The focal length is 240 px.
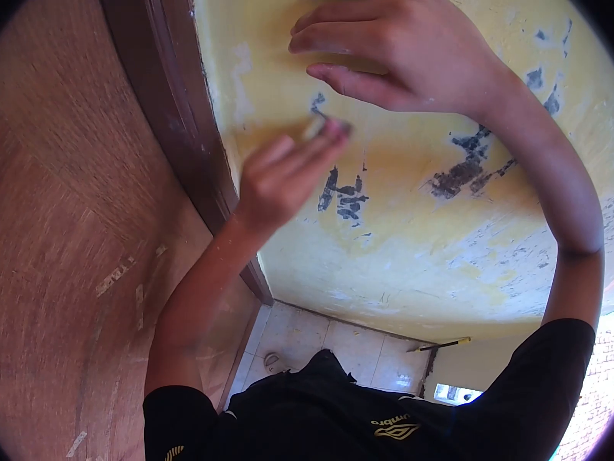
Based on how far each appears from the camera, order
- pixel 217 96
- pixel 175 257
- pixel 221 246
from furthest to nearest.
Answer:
pixel 175 257 > pixel 221 246 > pixel 217 96

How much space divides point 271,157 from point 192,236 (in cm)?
27.1

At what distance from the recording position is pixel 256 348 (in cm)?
129.5

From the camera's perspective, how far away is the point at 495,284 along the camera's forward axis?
1.318 ft

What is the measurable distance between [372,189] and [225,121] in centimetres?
21.5

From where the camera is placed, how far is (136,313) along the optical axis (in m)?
0.28

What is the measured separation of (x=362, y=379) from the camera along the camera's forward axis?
1.27 metres

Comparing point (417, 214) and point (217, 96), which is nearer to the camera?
point (217, 96)

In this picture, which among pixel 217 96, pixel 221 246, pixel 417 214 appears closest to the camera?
pixel 217 96

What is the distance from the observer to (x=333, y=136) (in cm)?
23.5

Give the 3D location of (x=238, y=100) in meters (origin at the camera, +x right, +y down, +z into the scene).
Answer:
(-0.078, -0.151, 0.235)

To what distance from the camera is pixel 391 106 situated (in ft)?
0.46

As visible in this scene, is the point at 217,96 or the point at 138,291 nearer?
the point at 217,96

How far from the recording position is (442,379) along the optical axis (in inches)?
42.58

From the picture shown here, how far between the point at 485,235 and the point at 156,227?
1.667ft

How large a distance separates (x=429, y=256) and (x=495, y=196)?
0.21 m

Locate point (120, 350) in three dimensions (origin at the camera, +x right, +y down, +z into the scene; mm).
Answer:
(-288, 184, 245)

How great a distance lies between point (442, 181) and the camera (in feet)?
0.82

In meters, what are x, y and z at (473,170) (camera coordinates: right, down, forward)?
(0.192, -0.070, 0.215)

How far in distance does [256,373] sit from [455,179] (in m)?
1.44

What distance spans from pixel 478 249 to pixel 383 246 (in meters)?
0.19

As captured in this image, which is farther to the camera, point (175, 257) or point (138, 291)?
point (175, 257)

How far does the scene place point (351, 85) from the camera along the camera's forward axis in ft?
0.45
